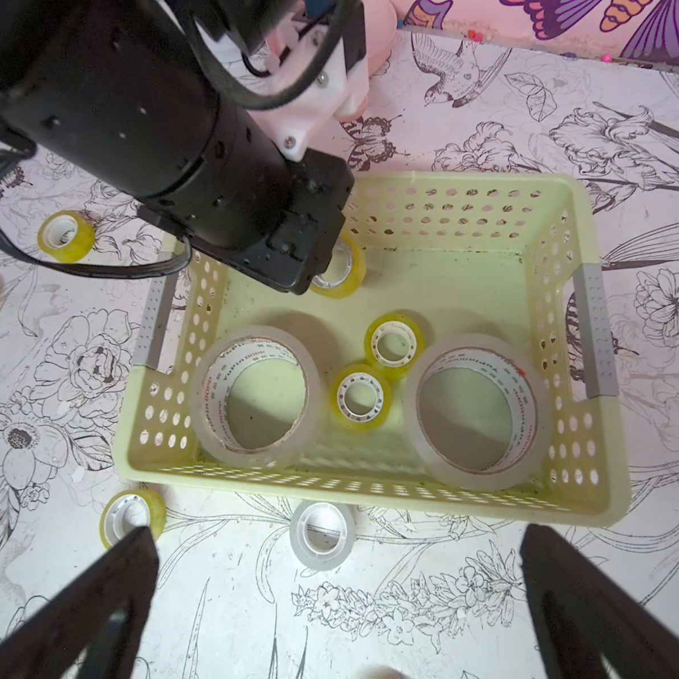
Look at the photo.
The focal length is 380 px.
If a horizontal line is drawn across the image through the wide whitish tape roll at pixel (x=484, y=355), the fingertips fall below it.
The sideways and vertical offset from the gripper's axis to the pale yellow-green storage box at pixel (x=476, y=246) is 12 centimetres right and 0 centimetres up.
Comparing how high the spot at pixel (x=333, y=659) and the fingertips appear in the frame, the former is lower.
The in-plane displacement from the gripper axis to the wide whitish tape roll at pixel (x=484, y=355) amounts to 10 centimetres right and 5 centimetres down.
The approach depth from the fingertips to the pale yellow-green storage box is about 28 centimetres.
